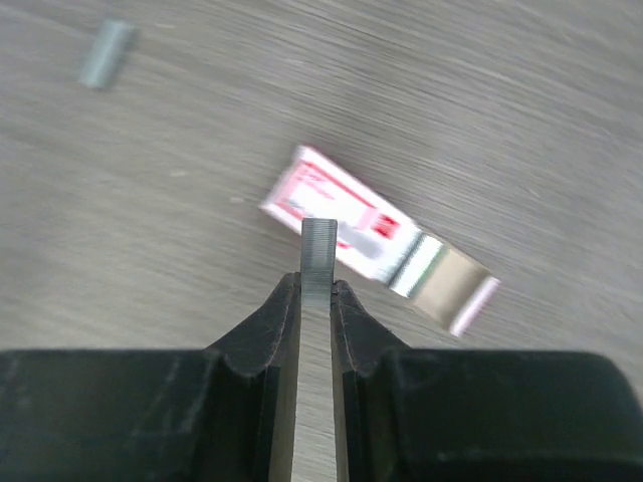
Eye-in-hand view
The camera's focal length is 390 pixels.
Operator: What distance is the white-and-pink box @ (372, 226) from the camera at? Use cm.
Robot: 20.1
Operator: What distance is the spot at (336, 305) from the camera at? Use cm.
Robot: 11.4
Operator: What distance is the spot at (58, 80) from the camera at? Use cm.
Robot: 20.5
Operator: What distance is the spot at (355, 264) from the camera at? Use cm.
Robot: 20.4
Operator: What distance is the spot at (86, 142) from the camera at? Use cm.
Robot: 20.8
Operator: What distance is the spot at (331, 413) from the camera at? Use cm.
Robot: 22.5
